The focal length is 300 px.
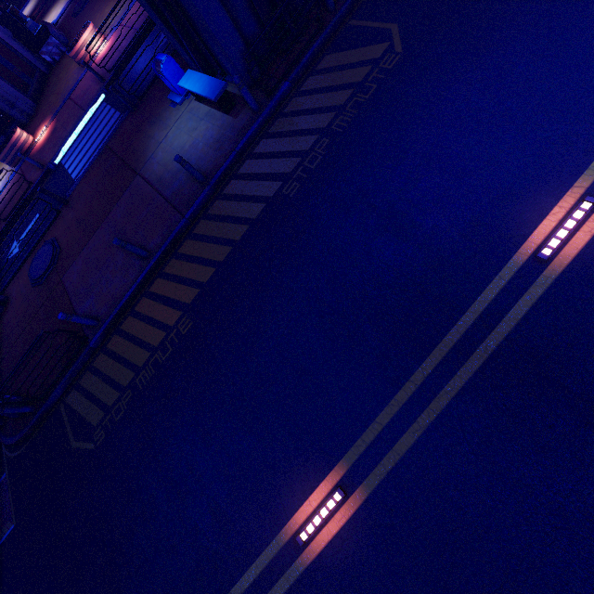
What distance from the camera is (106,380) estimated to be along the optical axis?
8734 mm

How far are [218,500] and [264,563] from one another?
141cm

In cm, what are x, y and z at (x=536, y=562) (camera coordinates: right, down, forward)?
(311, 345, 385)

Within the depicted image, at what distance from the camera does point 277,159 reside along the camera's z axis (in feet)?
26.9

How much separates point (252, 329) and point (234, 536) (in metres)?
4.06

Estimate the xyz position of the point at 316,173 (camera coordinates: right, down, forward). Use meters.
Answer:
(0.50, -3.09, 7.42)

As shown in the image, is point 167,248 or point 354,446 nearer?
point 354,446

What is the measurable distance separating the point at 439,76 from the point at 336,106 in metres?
2.44

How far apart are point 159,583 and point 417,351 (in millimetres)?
7076

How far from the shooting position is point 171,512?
6488 millimetres

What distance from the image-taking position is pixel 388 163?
21.6ft

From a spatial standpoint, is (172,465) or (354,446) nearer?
(354,446)

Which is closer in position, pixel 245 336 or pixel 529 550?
pixel 529 550

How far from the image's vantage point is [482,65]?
624 centimetres

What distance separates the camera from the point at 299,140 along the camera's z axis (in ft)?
26.3

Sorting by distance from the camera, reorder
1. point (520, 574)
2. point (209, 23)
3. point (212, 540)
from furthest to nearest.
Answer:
point (209, 23) → point (212, 540) → point (520, 574)

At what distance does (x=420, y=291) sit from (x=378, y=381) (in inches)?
71.8

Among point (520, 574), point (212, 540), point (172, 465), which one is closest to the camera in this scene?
point (520, 574)

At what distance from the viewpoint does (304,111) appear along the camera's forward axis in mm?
8250

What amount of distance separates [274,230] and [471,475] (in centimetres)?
619

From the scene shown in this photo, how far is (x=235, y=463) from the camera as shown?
242 inches

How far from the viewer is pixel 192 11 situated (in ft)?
25.3

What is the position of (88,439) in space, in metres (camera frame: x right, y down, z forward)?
(-5.86, 4.01, 8.35)
